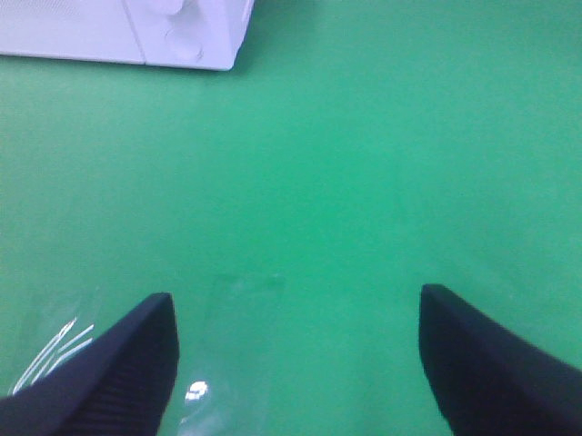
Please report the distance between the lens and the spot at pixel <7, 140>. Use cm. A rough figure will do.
37 centimetres

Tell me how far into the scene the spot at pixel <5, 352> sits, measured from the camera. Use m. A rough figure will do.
0.27 metres

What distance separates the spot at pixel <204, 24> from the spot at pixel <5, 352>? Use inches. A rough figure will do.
11 inches

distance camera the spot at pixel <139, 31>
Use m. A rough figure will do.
0.37 metres

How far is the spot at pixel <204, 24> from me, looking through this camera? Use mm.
362 millimetres

